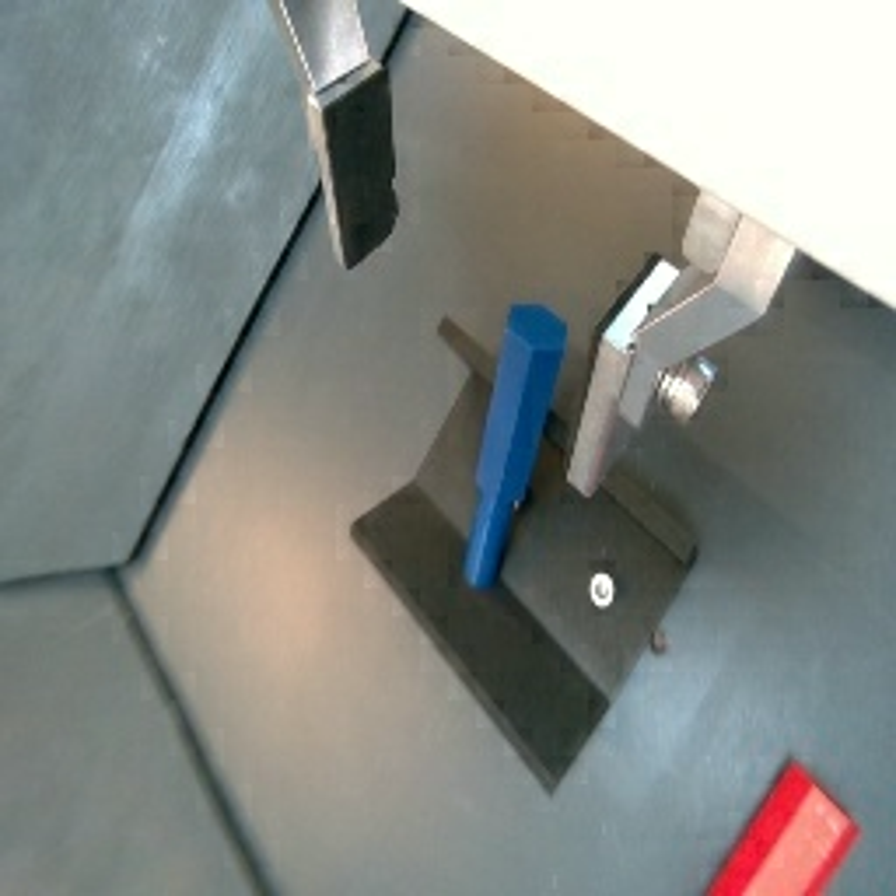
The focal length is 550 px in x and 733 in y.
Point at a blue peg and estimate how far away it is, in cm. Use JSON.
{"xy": [533, 348], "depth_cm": 17.4}
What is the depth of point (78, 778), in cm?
29.6
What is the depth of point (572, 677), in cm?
22.6
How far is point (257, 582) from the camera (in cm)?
31.9
